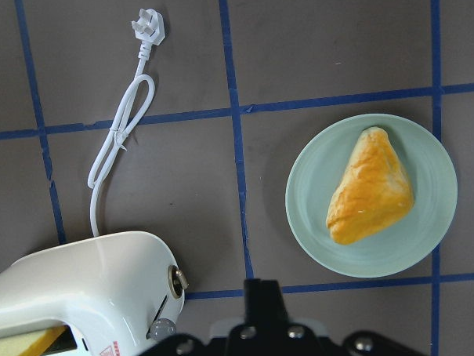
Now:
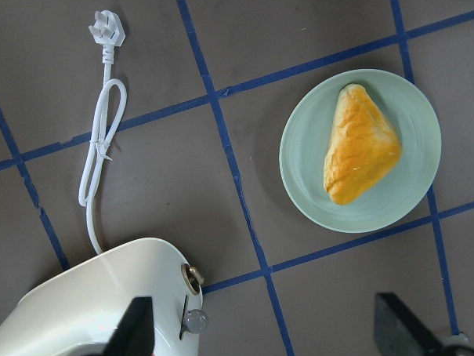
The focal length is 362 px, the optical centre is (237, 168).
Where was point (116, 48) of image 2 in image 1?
[154, 46]
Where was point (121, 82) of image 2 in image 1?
[152, 79]
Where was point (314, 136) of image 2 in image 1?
[327, 170]
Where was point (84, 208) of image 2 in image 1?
[91, 190]
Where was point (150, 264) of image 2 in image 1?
[137, 259]
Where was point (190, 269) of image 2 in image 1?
[177, 272]
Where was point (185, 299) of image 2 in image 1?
[163, 300]
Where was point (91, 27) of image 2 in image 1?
[133, 23]
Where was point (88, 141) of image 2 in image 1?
[108, 128]
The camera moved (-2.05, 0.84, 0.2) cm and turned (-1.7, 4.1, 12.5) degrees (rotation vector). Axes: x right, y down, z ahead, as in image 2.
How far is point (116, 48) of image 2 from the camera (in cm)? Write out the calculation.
Match in image 1: (154, 46)
Lens distortion: small
With the camera's turn undone = (154, 46) rotated by (1.7, -4.1, -12.5) degrees = (99, 56)
Parallax in x = 99 - 116 = -17 px
Pixels from centre = 99 - 237 = -138 px
Depth = (focal length × move right - pixels from centre × move ahead) / parallax = (362 × (-2.05) - (-138) × 0.2) / (-17) = (-742.1 - (-27.6)) / (-17) = -714.5 / (-17) = 42.0 cm
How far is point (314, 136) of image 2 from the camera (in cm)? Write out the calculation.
Match in image 1: (327, 170)
Lens distortion: small
With the camera's turn undone = (327, 170) rotated by (1.7, -4.1, -12.5) degrees = (297, 143)
Parallax in x = 297 - 314 = -17 px
Pixels from centre = 297 - 237 = 60 px
Depth = (focal length × move right - pixels from centre × move ahead) / parallax = (362 × (-2.05) - 60 × 0.2) / (-17) = (-742.1 - 12) / (-17) = -754.1 / (-17) = 44.4 cm
